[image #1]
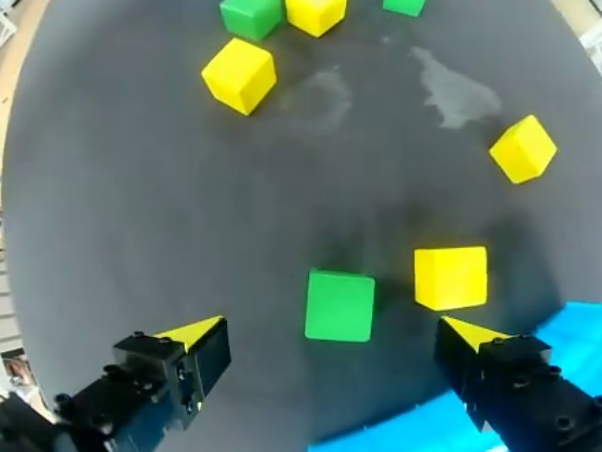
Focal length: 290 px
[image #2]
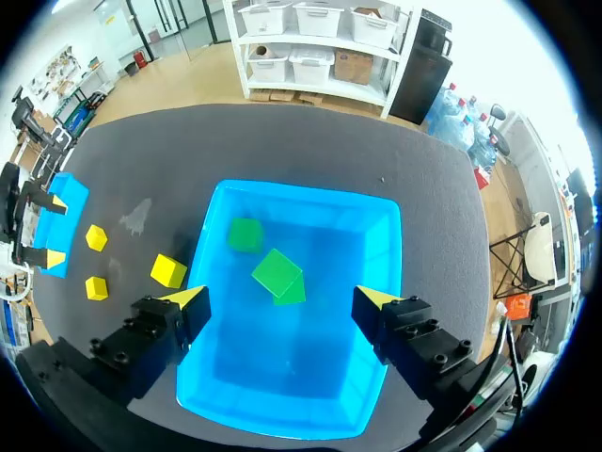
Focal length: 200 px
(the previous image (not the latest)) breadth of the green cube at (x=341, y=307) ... 1.1 inches
